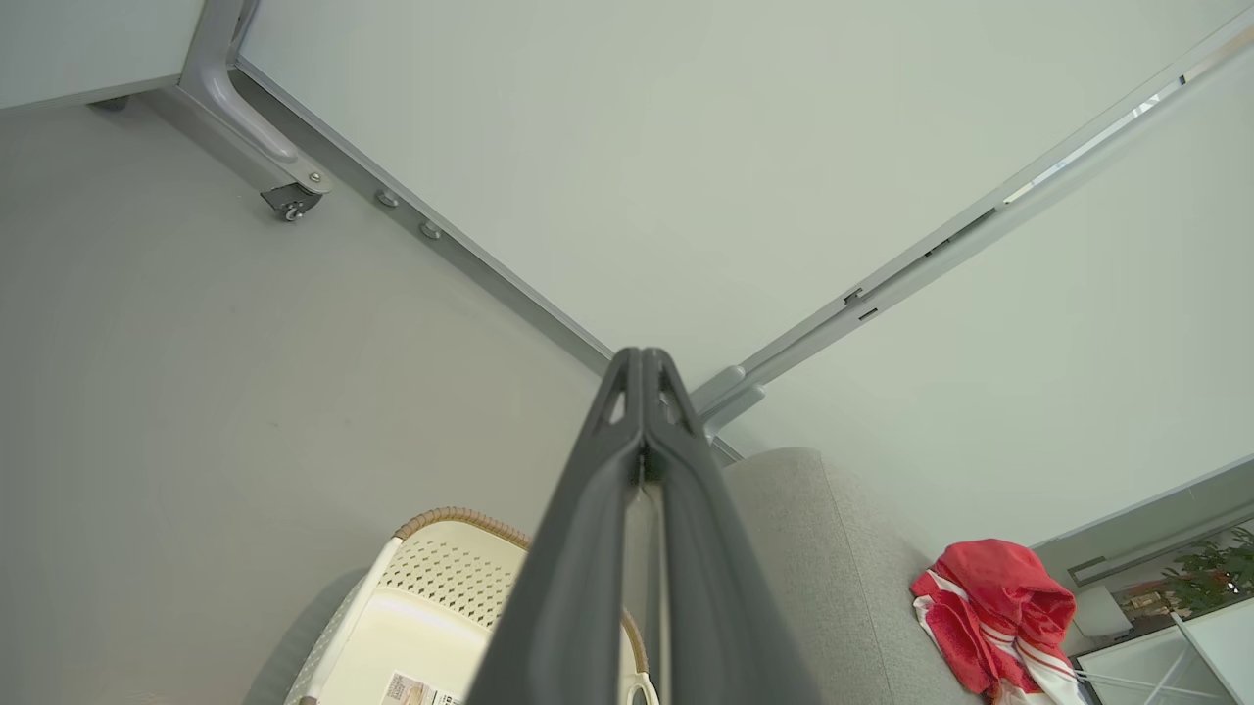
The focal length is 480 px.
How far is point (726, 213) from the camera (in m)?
0.767
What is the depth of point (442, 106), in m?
0.694
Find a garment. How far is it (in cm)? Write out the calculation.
Pixel: (994, 610)
Opposite edges: (928, 632), (1070, 618)
Apparent size = √((1070 − 928)² + (632 − 618)²) = 143 px
Physical size ≈ 15.3 cm
Distance = focal length × physical size ÷ apparent size = 480 × 15.3 ÷ 143 = 51.4 cm
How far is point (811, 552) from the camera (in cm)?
58.4
